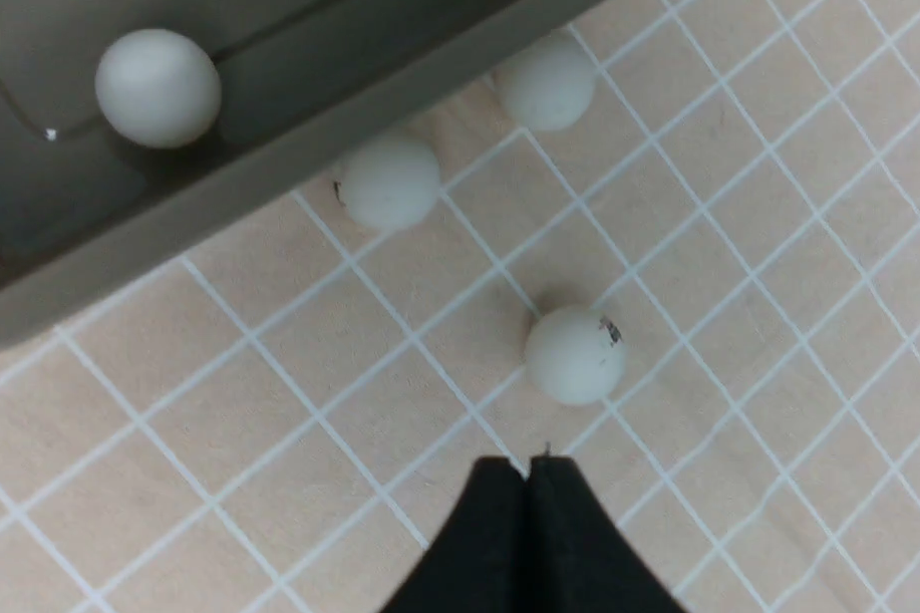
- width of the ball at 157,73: 4.0 centimeters
